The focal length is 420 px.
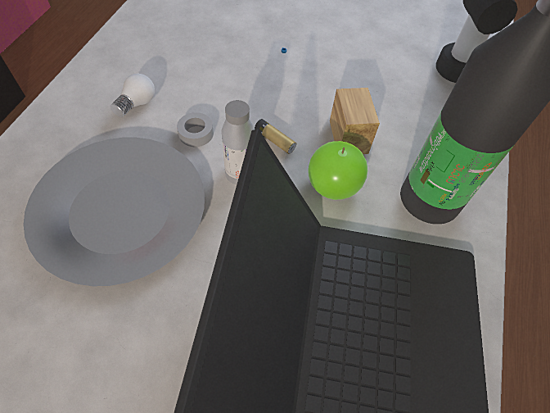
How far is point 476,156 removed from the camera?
0.462 meters

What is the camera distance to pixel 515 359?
3.778 feet

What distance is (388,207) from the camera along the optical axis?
0.597 metres

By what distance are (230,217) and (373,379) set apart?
0.250 meters

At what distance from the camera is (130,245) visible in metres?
0.542

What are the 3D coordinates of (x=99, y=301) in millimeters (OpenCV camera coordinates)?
(-215, 115, 505)

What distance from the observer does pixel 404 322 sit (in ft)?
1.625

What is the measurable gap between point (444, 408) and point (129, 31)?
790 mm

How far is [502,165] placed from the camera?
650mm

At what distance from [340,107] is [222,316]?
0.389m

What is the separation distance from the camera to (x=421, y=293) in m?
0.517

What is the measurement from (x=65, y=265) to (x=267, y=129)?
0.339 metres

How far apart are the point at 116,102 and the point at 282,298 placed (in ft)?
1.339

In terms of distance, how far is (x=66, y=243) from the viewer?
0.535 m

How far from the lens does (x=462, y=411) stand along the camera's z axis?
44.7 centimetres

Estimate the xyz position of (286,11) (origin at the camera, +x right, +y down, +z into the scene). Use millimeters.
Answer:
(23, -394, 840)

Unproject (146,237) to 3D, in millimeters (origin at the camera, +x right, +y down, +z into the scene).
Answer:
(-172, 41, 550)

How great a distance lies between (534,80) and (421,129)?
301 mm
